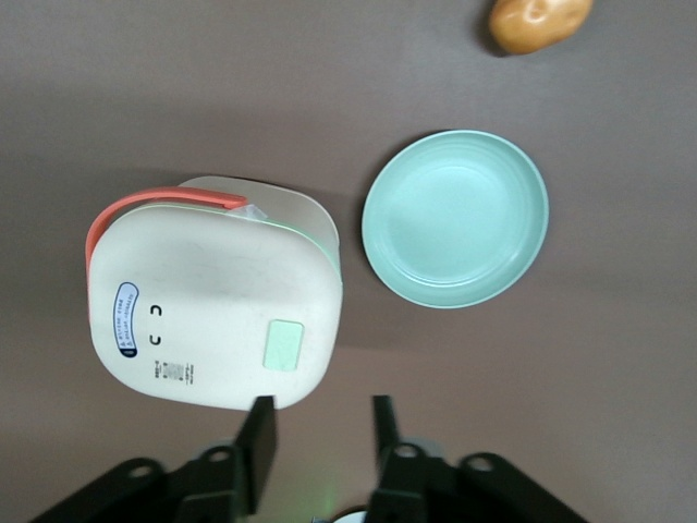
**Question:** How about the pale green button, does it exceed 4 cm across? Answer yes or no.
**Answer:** No.

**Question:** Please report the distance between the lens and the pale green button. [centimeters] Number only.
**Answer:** 31

